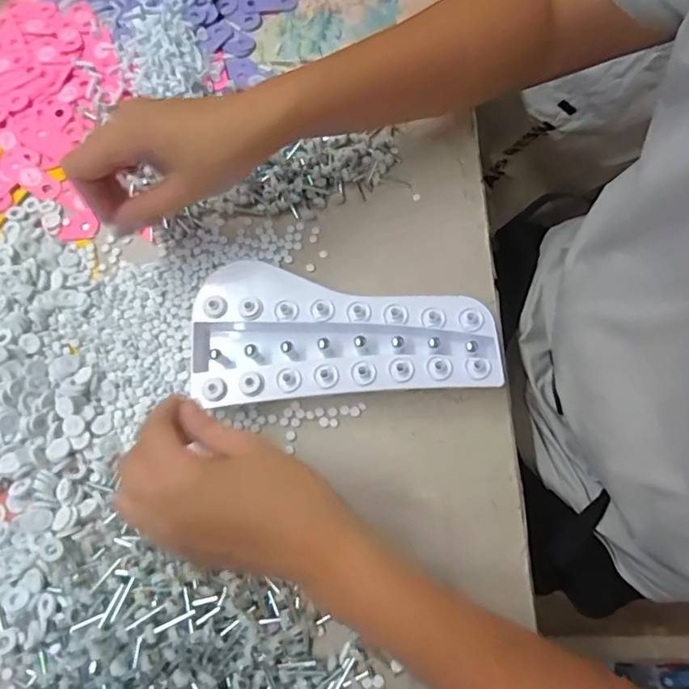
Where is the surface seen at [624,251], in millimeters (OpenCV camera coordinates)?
(195, -65, 356)

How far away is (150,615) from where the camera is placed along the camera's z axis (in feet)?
1.072

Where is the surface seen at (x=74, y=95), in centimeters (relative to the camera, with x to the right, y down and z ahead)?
(-26.4, -24.4, 50.2)

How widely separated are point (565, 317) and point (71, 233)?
0.432 m

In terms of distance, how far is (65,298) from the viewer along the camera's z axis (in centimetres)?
42.5

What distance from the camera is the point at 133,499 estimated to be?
10.78 inches

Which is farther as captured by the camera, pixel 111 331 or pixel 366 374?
pixel 111 331

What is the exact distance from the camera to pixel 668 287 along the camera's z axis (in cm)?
31.9

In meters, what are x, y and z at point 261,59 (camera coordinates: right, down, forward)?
(-0.083, -0.285, 0.514)

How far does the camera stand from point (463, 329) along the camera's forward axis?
37.8cm

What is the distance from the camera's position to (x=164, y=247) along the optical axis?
0.449 meters

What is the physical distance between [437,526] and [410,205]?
0.874ft

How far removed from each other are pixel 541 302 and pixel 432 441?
0.181 metres

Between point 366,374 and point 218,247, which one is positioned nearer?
point 366,374

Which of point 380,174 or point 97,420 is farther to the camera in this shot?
point 380,174

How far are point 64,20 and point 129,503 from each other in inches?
20.67

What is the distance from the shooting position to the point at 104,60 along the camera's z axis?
1.652ft

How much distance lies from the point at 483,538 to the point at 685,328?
18.8 centimetres

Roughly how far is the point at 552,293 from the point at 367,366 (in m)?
0.209

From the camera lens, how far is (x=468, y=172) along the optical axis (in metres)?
0.460

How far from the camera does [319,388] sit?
0.372 m
